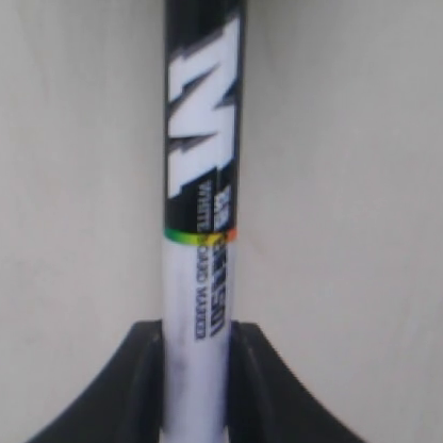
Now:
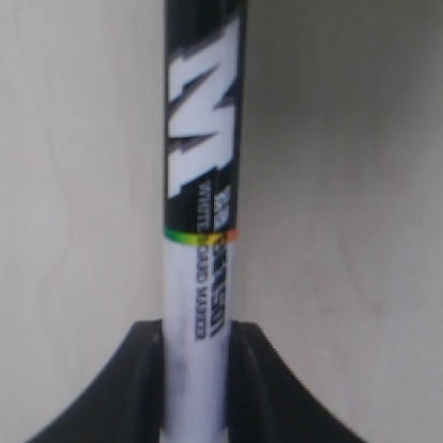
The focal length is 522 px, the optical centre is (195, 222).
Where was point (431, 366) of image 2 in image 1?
out of view
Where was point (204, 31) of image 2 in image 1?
moved
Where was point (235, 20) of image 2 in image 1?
moved
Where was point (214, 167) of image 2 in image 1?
moved
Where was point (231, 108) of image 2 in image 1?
moved
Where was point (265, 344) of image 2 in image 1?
on the gripper
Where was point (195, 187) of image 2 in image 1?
moved
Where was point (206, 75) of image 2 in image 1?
moved
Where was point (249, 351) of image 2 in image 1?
on the gripper
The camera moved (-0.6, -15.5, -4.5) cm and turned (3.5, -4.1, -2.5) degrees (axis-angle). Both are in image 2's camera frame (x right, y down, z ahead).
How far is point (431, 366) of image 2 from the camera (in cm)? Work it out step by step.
In image 1: out of view, so can't triangulate
Estimated depth ≈ 13.1 cm
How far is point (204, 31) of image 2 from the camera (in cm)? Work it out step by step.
In image 1: it moved, so can't triangulate
Estimated depth ≈ 8.2 cm
